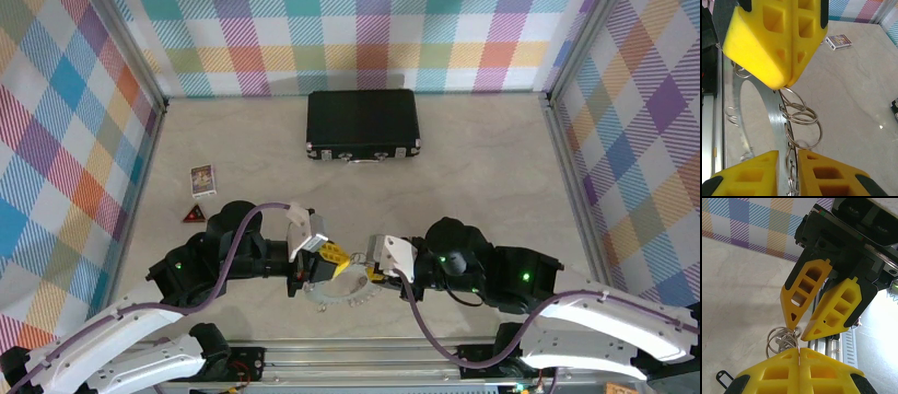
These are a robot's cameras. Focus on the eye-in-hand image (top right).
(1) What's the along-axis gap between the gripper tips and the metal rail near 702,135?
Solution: 20.0 centimetres
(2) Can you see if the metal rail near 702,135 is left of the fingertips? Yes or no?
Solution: Yes
